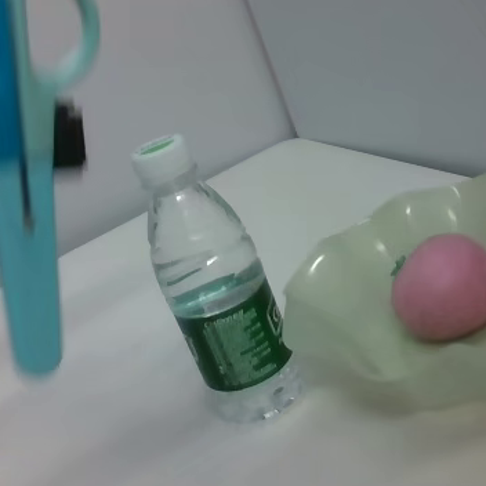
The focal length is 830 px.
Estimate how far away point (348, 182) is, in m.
0.793
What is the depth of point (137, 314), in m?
0.699
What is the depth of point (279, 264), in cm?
68.9
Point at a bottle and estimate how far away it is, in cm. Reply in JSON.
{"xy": [209, 268], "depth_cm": 46.3}
